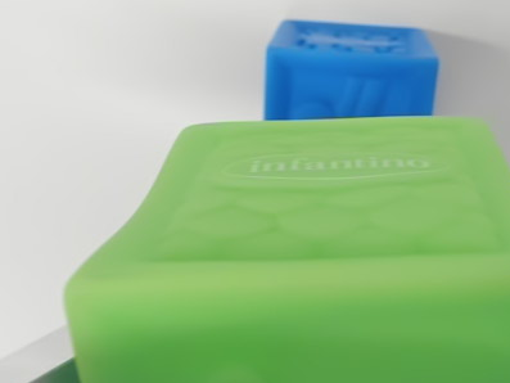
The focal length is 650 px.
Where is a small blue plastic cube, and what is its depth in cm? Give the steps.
Position in the image: (329, 68)
Opposite edges: (266, 70), (437, 70)
Span in pixels = 437 - 266 = 171 px
Physical span: about 5.3 cm
Distance from the camera = focal length * physical span / span in pixels = 650 * 5.3 / 171 = 20.1 cm
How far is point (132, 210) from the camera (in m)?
0.268
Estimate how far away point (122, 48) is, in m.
0.249
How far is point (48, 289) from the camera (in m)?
0.279
